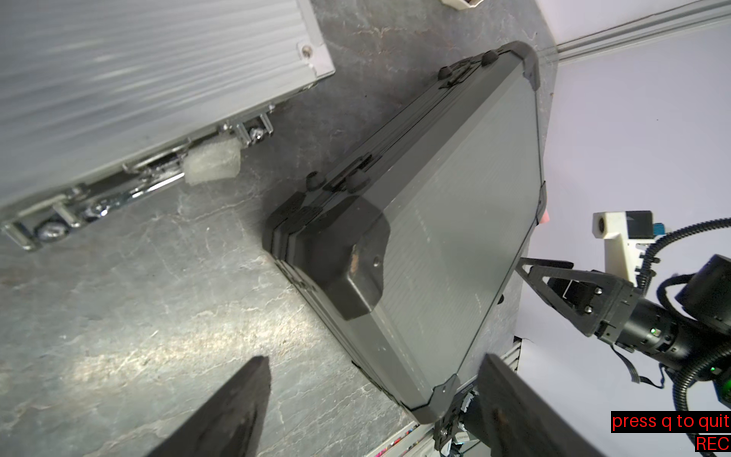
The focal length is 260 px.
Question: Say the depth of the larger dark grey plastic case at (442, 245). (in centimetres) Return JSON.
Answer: {"value_cm": 19.6}

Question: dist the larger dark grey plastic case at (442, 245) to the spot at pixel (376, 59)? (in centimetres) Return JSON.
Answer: {"value_cm": 18.6}

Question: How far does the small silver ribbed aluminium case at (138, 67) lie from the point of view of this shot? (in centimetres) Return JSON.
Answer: {"value_cm": 10.2}

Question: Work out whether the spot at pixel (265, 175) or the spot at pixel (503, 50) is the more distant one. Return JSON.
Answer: {"value": "spot at pixel (503, 50)"}

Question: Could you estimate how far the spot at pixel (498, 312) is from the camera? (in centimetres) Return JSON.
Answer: {"value_cm": 56.9}

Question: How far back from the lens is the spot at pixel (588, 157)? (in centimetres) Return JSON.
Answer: {"value_cm": 62.3}

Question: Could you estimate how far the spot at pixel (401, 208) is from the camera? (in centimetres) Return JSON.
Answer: {"value_cm": 16.0}

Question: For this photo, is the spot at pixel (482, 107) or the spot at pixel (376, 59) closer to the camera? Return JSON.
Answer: {"value": "spot at pixel (482, 107)"}

